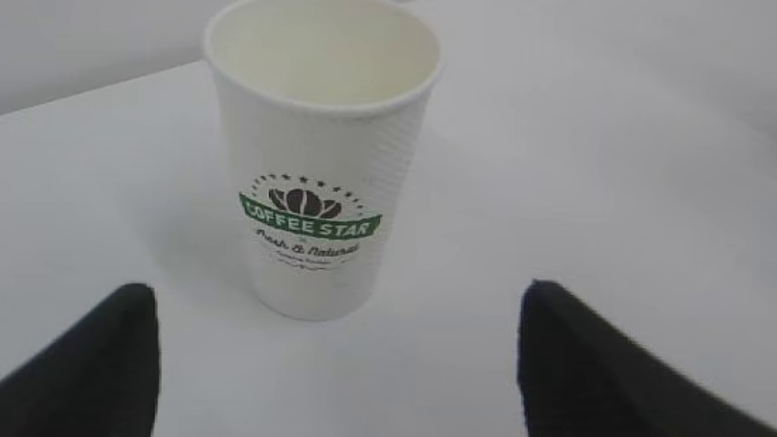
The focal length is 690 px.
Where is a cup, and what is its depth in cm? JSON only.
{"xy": [323, 148], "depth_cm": 22.0}
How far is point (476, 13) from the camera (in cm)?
54.9
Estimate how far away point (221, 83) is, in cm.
22.6
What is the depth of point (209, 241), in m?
0.328
